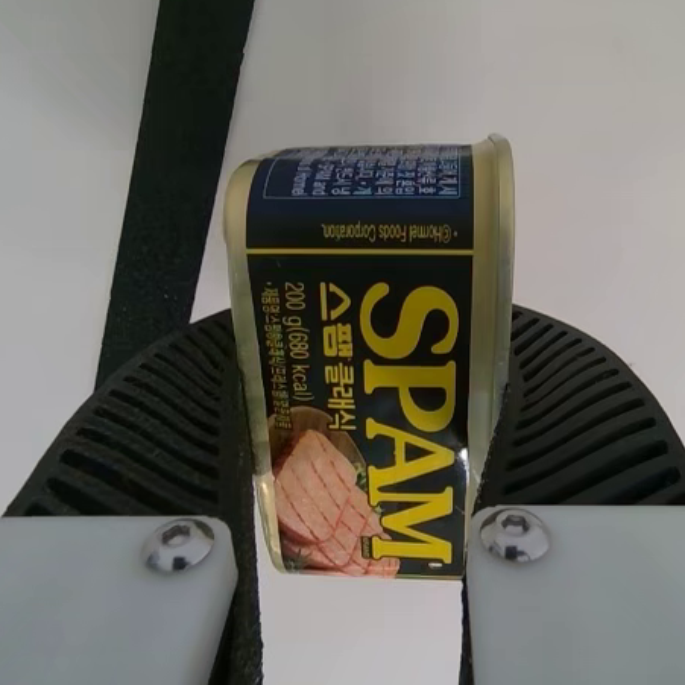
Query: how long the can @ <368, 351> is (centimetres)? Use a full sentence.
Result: At its longest, the can @ <368, 351> measures roughly 7.9 cm.
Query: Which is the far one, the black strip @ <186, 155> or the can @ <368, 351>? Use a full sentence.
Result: Given the black strip @ <186, 155> and the can @ <368, 351>, the farther one from the lens is the black strip.
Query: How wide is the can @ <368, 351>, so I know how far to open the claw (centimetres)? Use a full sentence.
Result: Side to side, the width of the can @ <368, 351> is about 4.5 cm.
